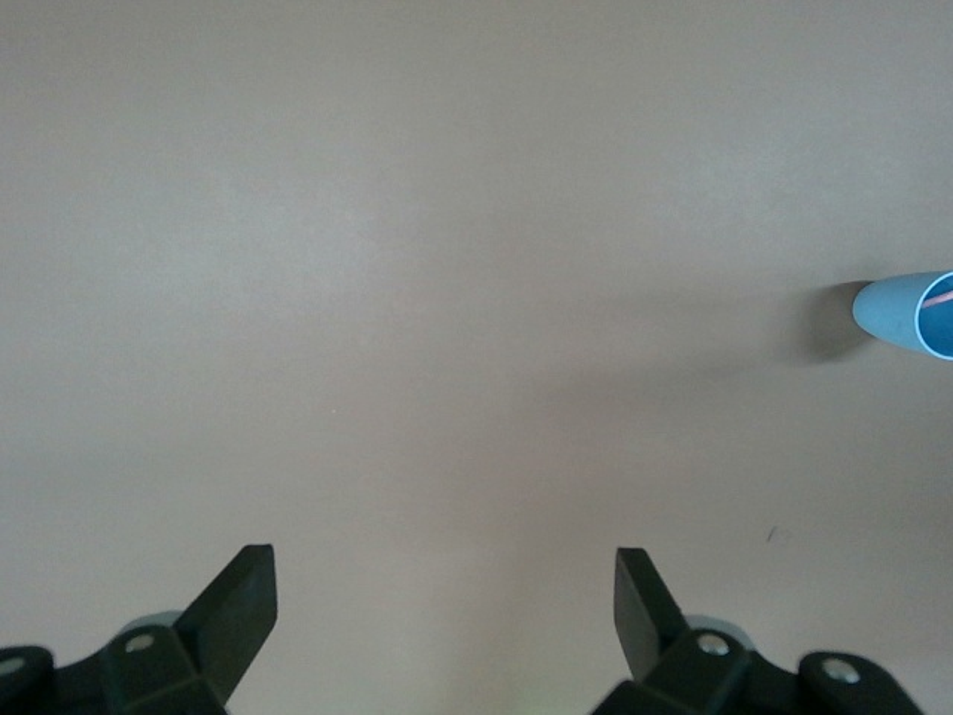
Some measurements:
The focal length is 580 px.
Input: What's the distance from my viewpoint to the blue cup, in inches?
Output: Looks like 19.8 in.
